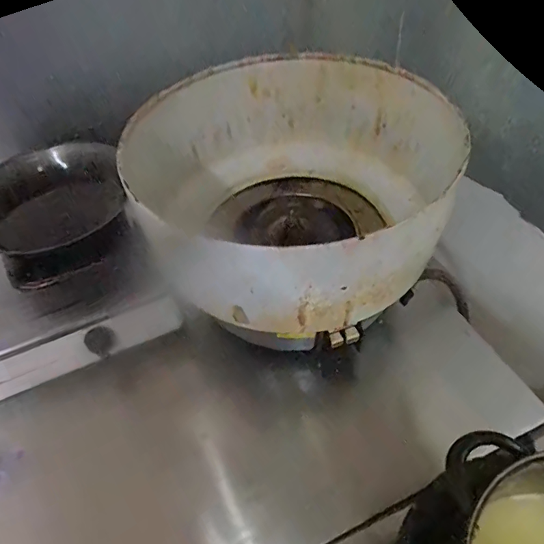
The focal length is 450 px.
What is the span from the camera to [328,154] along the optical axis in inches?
34.18

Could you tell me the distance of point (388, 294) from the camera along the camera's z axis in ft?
1.93

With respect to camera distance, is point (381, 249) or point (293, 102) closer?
point (381, 249)

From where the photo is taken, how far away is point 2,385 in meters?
0.69

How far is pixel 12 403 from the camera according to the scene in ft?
2.32

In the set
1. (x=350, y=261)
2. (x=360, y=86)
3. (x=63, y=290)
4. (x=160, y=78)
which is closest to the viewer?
(x=350, y=261)

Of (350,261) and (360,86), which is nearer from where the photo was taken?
(350,261)

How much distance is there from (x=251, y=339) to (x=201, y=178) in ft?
1.27

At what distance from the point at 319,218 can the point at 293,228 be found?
0.05 metres

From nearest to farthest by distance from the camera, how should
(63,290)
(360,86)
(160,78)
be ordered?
(160,78) → (63,290) → (360,86)

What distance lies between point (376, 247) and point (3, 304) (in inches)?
23.81

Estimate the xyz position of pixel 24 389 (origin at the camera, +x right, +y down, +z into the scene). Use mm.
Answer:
(-393, 188, 710)

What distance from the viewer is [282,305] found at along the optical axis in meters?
0.55

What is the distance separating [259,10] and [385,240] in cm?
49.6

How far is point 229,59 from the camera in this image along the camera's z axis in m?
0.78

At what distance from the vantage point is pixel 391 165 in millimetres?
813

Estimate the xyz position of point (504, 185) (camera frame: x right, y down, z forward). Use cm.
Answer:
(45.3, -16.9, 87.2)

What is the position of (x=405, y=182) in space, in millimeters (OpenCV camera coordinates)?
(239, -161, 799)

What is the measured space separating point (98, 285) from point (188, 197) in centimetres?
26.4

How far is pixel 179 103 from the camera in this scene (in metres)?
0.74

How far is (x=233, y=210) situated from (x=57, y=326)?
368mm

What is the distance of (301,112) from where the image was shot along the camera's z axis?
0.87 metres

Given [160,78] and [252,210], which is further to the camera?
[252,210]
